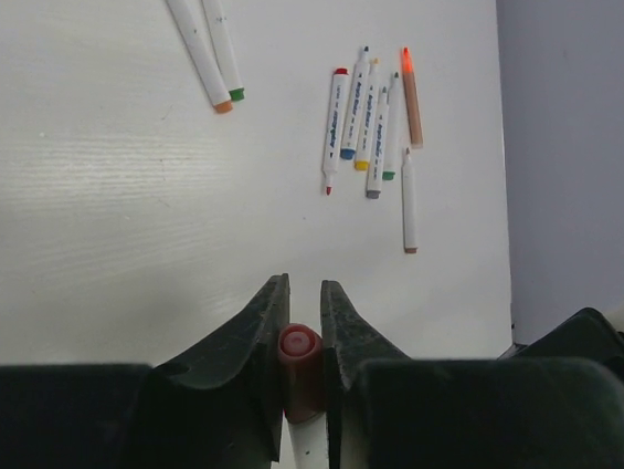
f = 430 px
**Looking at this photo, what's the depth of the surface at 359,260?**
It's about 40.3 cm away.

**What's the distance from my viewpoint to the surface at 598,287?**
The surface at 598,287 sits about 65.8 cm away.

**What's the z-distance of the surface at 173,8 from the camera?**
26.9 cm, roughly.

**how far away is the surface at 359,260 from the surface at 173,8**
Best guess: 24.9 cm.

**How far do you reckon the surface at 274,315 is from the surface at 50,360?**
About 17.6 cm.

